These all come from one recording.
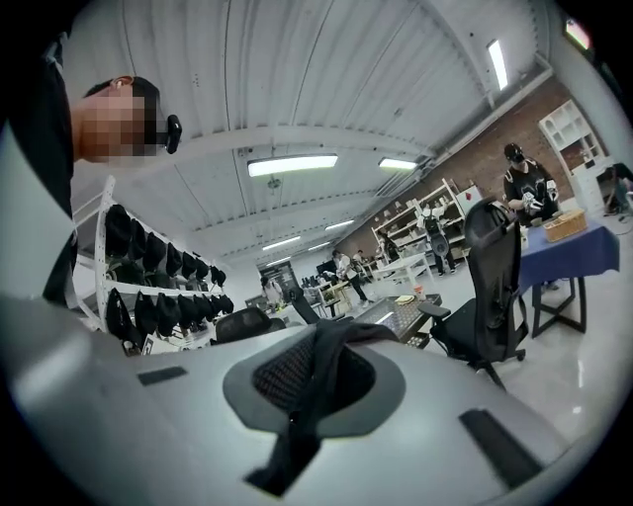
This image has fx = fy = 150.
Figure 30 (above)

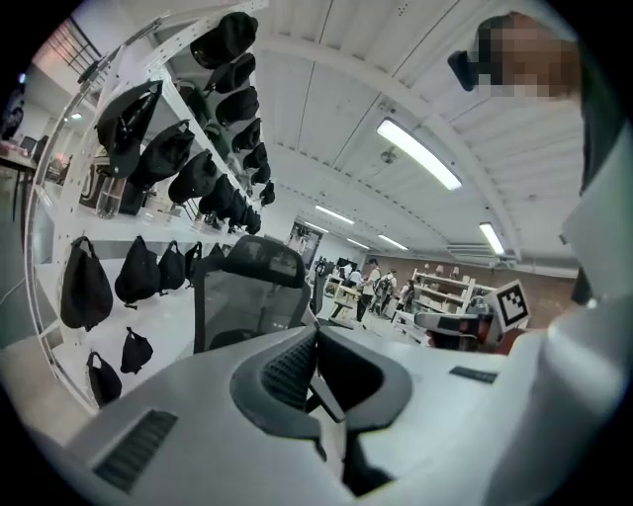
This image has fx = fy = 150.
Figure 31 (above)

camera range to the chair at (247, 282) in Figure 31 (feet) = 2.0
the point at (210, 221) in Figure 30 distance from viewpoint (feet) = 8.5
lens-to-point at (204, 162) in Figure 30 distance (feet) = 4.6
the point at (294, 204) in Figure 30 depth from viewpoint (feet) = 11.2
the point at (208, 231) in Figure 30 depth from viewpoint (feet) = 9.0
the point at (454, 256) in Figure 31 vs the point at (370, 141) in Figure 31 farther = point at (454, 256) in Figure 31
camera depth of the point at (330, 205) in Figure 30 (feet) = 12.6
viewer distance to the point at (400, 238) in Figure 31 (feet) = 14.2
